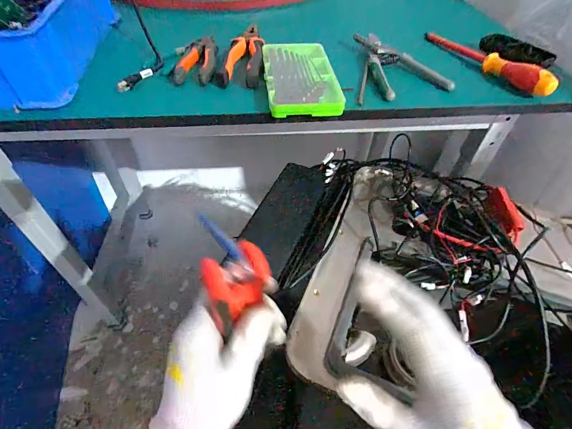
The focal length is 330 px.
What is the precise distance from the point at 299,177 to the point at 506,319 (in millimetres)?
355

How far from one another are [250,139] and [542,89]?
37.99 inches

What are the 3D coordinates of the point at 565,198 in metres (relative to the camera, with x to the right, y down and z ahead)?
(0.716, -0.042, 0.854)

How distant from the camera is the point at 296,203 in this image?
0.53 metres

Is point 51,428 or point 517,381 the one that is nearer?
point 517,381

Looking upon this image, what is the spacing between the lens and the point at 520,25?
751 mm

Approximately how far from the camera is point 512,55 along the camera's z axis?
53.1 centimetres

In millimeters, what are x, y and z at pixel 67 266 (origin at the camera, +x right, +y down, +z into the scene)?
(-498, 118, 759)

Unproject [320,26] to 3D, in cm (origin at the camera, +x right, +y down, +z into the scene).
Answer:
(8.6, -46.6, 82.5)

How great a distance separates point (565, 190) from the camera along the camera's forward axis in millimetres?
846

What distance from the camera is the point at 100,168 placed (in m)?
1.17

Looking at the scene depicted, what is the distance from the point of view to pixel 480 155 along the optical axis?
0.60 metres

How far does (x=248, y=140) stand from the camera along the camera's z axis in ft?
4.23

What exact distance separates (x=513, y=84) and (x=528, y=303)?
0.32 metres

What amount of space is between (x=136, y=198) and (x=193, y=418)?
3.637 ft

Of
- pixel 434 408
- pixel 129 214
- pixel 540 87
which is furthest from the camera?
pixel 129 214

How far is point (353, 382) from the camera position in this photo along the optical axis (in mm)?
221

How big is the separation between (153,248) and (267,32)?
3.040 feet

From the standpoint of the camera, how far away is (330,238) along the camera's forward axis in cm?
47.6

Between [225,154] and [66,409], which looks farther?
[225,154]

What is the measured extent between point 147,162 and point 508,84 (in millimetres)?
1134

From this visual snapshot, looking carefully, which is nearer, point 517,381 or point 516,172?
point 517,381

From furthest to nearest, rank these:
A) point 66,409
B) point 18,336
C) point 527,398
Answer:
point 66,409
point 18,336
point 527,398
